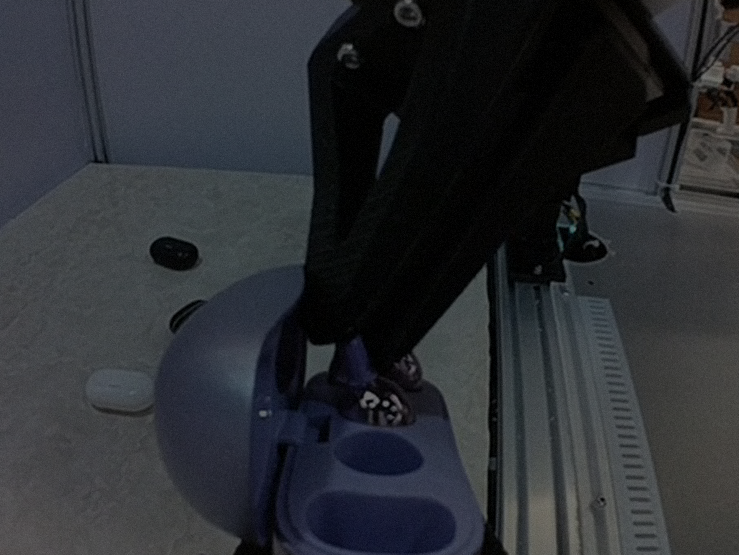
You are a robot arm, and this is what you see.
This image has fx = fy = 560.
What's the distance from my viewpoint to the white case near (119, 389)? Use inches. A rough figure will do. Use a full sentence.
From the lens, the white case near (119, 389) is about 18 inches away.
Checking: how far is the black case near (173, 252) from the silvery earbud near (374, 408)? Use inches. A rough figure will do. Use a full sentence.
Going straight from the black case near (173, 252) to the silvery earbud near (374, 408) covers 23 inches.
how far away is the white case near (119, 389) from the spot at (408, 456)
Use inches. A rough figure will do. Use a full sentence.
The direct distance between the spot at (408, 456) and the white case near (119, 389) works out to 17 inches.
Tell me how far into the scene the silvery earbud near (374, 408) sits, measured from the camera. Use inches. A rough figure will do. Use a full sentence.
From the look of it, the silvery earbud near (374, 408) is 4 inches from the camera.
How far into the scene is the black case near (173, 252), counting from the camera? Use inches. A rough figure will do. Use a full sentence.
From where the picture was taken, the black case near (173, 252) is about 25 inches away.
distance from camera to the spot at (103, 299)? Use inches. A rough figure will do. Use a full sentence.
In this image, the depth of the spot at (103, 299) is roughly 23 inches.
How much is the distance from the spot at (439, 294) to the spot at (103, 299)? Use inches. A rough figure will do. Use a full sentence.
Measured in 3D, the distance from the spot at (439, 294) to the spot at (103, 299) is 23 inches.
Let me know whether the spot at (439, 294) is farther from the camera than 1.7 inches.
Yes
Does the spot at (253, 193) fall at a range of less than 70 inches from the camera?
Yes
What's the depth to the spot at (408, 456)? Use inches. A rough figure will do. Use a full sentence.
Along the camera's viewing axis, the spot at (408, 456) is 3 inches out.
